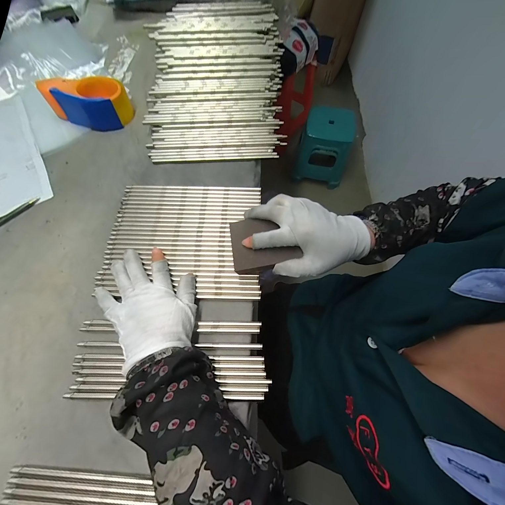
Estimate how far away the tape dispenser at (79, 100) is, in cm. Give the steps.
Edges: (47, 103), (131, 103)
Physical span ≈ 15.9 cm
Apparent span = 131 − 47 = 84 px
Focal length ≈ 220 px
Distance from the camera = focal length × physical span ÷ apparent span = 220 × 15.9 ÷ 84 = 41.6 cm
